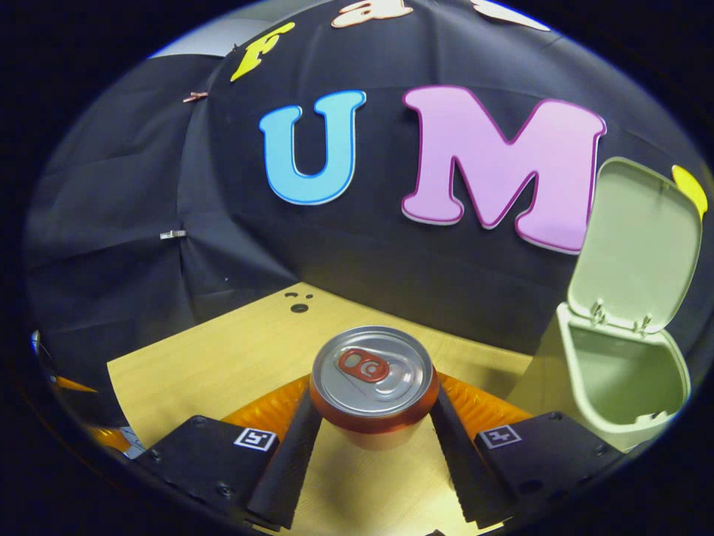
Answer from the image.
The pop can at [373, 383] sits 0.098 metres from the camera.
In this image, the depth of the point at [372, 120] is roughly 0.375 metres.
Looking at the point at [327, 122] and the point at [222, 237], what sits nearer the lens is the point at [327, 122].
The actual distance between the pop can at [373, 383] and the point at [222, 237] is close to 0.838 metres.
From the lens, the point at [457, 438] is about 0.067 metres away.
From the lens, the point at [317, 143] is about 0.445 metres away.
